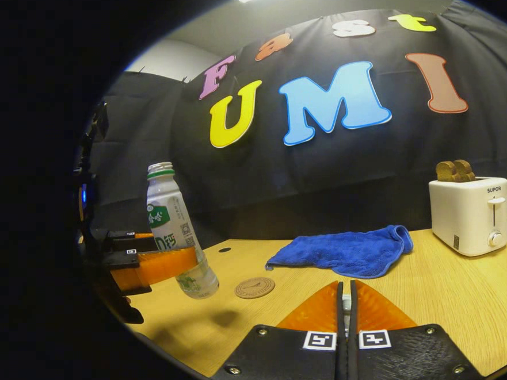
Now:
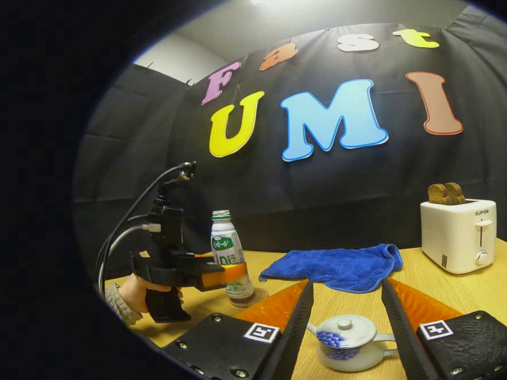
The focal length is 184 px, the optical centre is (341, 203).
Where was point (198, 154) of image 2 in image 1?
[200, 146]
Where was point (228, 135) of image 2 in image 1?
[228, 126]
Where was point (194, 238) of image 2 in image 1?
[203, 232]
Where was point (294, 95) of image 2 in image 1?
[292, 81]
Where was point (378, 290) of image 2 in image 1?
[388, 274]
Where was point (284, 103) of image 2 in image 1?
[282, 90]
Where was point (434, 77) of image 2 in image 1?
[434, 58]
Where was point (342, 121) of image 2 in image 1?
[342, 102]
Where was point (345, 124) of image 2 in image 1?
[346, 105]
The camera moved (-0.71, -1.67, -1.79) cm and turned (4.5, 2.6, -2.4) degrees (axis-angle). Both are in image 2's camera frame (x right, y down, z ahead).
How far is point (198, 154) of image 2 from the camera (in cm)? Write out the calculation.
Same point in image 1: (200, 146)
Lens distortion: too large to triangulate
Depth: about 69.8 cm
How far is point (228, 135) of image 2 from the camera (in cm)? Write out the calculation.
Same point in image 1: (228, 126)
Lens distortion: too large to triangulate
Depth: about 64.5 cm
